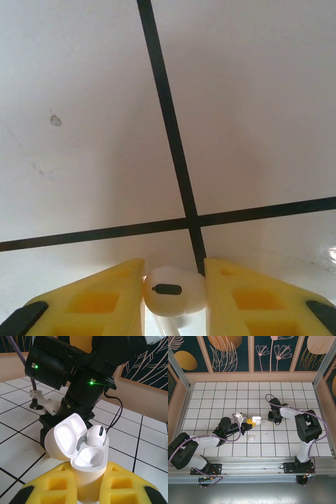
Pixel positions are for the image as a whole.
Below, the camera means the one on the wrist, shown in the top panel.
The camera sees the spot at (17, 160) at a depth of 3.8 inches.
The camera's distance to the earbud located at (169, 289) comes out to 3.3 inches.
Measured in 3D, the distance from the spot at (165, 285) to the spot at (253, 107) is 2.3 inches.
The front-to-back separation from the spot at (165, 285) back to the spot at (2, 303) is 1.3 inches.
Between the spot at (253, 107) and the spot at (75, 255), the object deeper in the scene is the spot at (75, 255).
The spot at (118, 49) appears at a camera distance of 3.2 inches.
